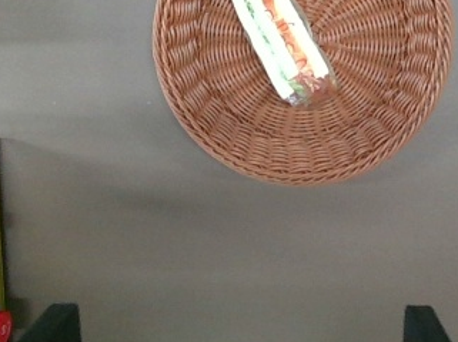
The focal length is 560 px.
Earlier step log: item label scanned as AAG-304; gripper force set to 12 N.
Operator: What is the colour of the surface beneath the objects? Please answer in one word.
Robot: Grey
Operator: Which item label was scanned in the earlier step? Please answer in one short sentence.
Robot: The scanned item label was AAG-304.
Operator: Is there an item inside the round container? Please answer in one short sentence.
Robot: Yes, there is an item inside it.
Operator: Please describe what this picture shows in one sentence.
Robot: A round, reddish-brown woven basket holding a wrapped item rests on a plain grey surface, with dark gripper tips visible at the bottom corners and part of a red and yellow object at the left edge.
Operator: Along the approach direction, how far is the point at column 281, row 34 past the fingertips in centimeters? Round it. Leave out the unit.
Robot: 35
